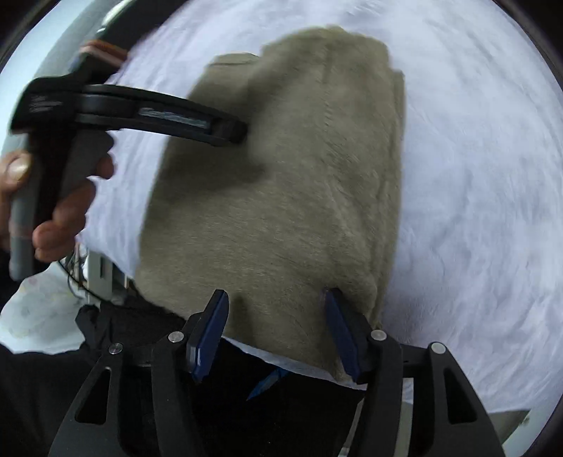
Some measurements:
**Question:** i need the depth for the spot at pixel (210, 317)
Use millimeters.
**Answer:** 90 millimeters

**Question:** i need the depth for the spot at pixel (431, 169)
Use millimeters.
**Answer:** 123 millimeters

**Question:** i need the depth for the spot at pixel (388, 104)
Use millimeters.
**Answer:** 122 millimeters

